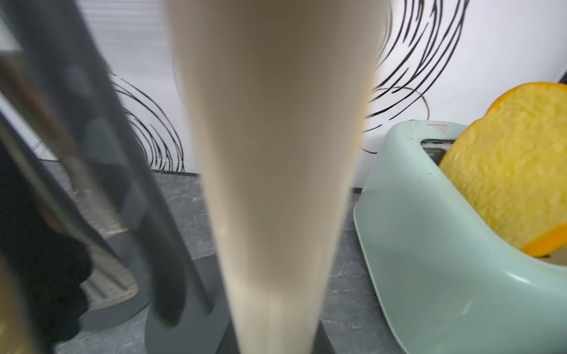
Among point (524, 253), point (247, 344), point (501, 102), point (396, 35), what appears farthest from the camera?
point (396, 35)

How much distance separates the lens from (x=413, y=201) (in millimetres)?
225

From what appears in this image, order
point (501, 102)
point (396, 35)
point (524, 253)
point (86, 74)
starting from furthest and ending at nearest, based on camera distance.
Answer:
point (396, 35) → point (501, 102) → point (524, 253) → point (86, 74)

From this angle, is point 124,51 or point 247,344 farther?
point 124,51

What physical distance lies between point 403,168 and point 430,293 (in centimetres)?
11.3

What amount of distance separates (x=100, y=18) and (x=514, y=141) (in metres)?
0.543

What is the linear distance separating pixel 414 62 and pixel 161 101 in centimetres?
43.3

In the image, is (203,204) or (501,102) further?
(203,204)

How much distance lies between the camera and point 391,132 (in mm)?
284

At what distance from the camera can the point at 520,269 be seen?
5.91 inches

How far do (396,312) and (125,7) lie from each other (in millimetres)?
534

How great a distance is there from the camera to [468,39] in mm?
319

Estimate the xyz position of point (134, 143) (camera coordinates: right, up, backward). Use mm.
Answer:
(-87, 18, -128)

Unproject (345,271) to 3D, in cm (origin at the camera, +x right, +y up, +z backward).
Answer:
(8.7, -12.6, -32.2)

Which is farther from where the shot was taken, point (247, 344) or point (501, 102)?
point (501, 102)

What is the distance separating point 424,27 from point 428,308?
0.323m

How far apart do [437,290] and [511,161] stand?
0.112 metres

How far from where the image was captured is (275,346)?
5.9cm

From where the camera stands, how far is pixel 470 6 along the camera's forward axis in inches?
11.74

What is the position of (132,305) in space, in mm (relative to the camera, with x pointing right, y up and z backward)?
(-190, -152, -271)

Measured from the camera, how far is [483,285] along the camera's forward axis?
161mm

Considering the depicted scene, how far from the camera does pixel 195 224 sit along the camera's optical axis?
373 mm

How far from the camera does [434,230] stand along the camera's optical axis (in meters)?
0.196
